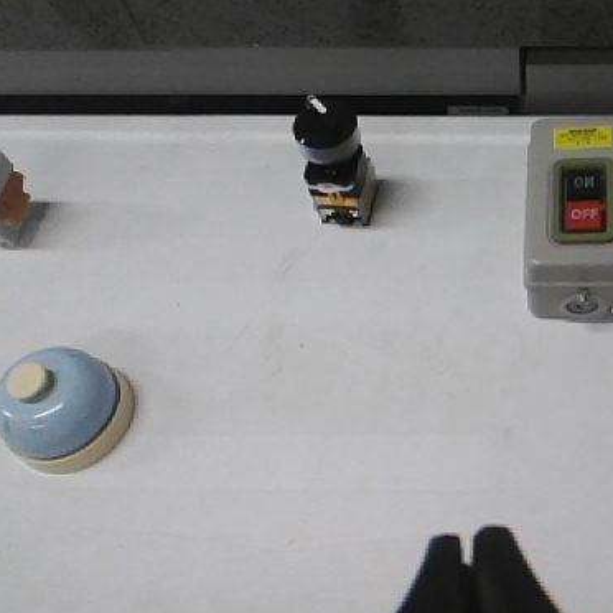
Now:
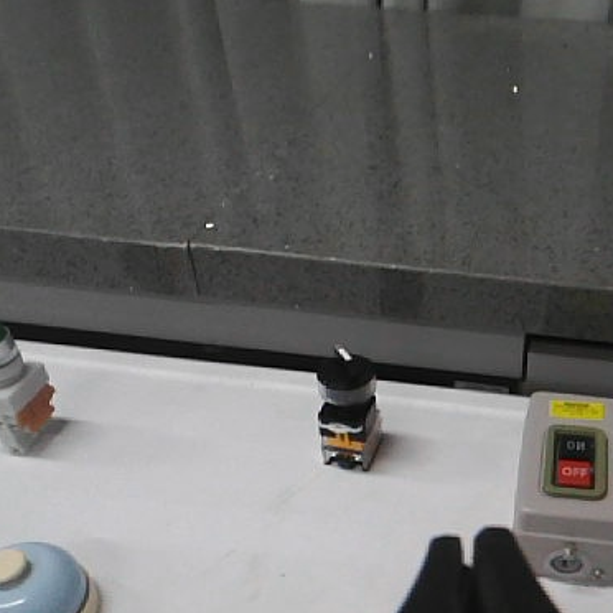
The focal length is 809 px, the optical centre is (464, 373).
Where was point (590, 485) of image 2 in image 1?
[602, 227]
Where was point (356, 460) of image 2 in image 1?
[354, 216]
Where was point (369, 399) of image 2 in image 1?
[356, 151]
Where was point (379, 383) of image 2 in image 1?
[364, 123]
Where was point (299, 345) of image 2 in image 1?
[268, 85]
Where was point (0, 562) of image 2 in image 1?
[23, 378]
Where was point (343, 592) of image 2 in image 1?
[364, 357]
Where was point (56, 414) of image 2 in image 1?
[34, 199]
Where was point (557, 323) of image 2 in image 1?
[555, 30]
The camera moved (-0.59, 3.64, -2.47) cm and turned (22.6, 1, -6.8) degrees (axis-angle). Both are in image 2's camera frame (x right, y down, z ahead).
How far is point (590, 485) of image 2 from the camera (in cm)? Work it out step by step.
In image 1: (602, 227)
Lens distortion: small
Without the rotation = (602, 227) rotated by (-22.6, -1, 6.8) degrees = (586, 567)
Parallax in y = 567 - 485 = 82 px
Pixels from centre = 567 - 373 = 194 px
Depth = (focal length · move down - pixels from centre · move ahead) / parallax = (809 · 3.64 - 194 · (-2.47)) / 82 = (2944.76 - (-479.18)) / 82 = 3423.94 / 82 = 41.8 cm
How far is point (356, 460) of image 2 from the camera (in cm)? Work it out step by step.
In image 1: (354, 216)
Lens distortion: small
Without the rotation = (354, 216) rotated by (-22.6, -1, 6.8) degrees = (340, 526)
Parallax in y = 526 - 460 = 66 px
Pixels from centre = 526 - 373 = 153 px
Depth = (focal length · move down - pixels from centre · move ahead) / parallax = (809 · 3.64 - 153 · (-2.47)) / 66 = (2944.76 - (-377.91)) / 66 = 3322.67 / 66 = 50.3 cm
